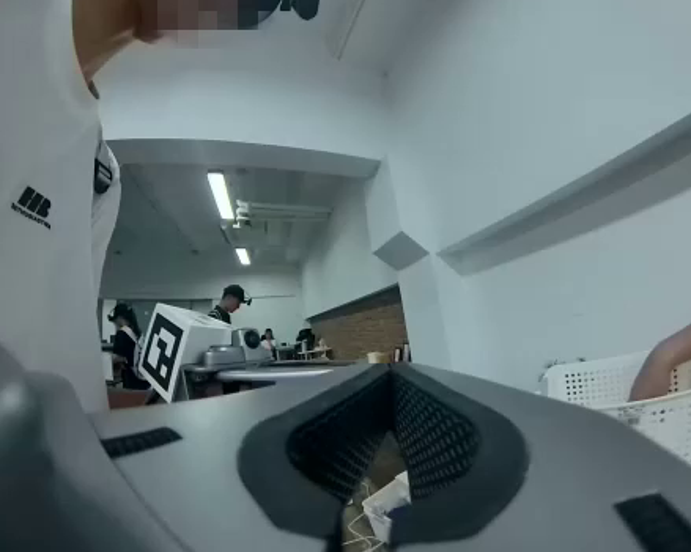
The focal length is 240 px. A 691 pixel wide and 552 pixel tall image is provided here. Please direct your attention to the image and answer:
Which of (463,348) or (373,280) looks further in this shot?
(373,280)

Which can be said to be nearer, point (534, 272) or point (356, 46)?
point (534, 272)

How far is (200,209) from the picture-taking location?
3858mm

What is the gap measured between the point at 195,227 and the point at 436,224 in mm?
4831

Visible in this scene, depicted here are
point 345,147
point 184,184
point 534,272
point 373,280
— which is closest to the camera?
point 534,272

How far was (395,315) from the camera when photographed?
2.281 m

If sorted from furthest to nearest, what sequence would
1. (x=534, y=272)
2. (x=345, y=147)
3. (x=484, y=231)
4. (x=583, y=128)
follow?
(x=345, y=147)
(x=484, y=231)
(x=534, y=272)
(x=583, y=128)

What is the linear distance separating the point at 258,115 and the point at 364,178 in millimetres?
844

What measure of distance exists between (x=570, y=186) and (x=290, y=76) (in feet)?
6.069

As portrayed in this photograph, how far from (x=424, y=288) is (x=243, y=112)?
5.019 ft

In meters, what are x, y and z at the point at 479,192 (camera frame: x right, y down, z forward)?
(0.589, -0.367, 0.898)

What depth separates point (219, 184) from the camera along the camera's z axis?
9.149ft

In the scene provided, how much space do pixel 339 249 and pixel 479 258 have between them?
2314mm

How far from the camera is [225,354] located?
0.669 feet

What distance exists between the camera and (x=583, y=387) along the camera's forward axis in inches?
15.11

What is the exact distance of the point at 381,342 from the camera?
2.578 metres

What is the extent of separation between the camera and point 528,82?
0.565 meters

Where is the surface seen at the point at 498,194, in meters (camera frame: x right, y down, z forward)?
(0.620, -0.330, 0.802)

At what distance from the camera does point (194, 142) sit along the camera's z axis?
113.7 centimetres

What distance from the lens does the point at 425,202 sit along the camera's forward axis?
1.281 m

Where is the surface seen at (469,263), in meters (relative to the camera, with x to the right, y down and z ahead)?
(0.680, -0.058, 1.185)

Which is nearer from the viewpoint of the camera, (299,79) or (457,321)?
(457,321)

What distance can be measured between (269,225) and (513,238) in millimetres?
4132
